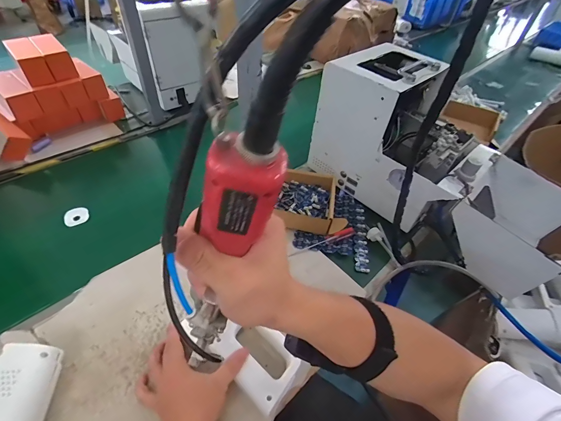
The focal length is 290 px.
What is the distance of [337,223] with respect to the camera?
635 millimetres

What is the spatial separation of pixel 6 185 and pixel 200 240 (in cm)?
84.8

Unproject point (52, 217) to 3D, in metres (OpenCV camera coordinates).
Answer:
(-0.619, 0.019, 0.791)

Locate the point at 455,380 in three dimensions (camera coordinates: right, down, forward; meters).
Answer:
(0.172, 0.167, 0.286)

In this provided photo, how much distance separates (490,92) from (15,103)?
184.8cm

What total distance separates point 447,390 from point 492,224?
1.053 feet

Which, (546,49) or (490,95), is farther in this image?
(546,49)

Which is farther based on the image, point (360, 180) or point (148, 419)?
point (360, 180)

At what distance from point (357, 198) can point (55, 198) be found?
32.20 inches

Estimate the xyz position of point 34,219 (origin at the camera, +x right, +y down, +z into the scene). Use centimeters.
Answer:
(-64.0, 2.4, 75.9)

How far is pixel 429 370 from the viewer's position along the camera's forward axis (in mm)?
294

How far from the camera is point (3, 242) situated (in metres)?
0.692

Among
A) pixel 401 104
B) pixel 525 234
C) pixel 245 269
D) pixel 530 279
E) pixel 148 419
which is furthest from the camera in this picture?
pixel 525 234

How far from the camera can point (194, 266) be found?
0.600 ft

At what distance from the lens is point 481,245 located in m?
0.525

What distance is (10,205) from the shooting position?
72.8 cm

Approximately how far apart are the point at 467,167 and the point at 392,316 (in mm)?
377

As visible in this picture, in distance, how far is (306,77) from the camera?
0.630m

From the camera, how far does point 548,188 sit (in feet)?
1.989

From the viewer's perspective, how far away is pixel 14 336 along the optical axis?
428 mm

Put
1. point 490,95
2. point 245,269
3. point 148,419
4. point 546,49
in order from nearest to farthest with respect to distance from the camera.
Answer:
point 245,269 < point 148,419 < point 490,95 < point 546,49

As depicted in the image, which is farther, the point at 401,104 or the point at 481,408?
the point at 401,104

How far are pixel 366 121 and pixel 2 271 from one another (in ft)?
2.877
